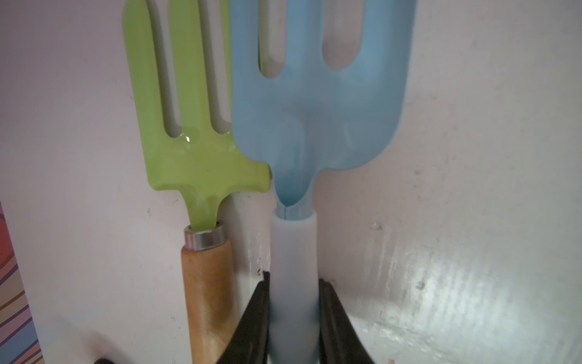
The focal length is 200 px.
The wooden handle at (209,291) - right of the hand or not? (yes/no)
No
